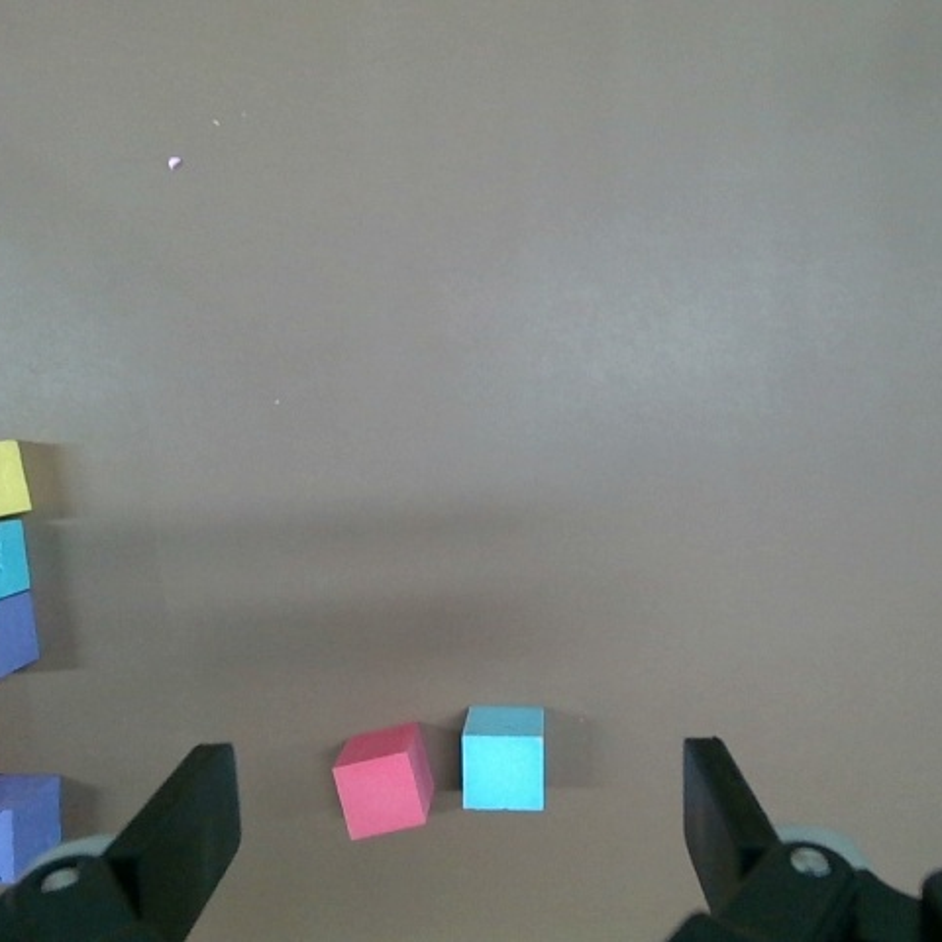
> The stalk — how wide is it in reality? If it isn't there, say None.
None
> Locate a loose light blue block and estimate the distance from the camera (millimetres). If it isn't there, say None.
(505,758), 571 millimetres
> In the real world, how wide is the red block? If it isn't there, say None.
74 millimetres.
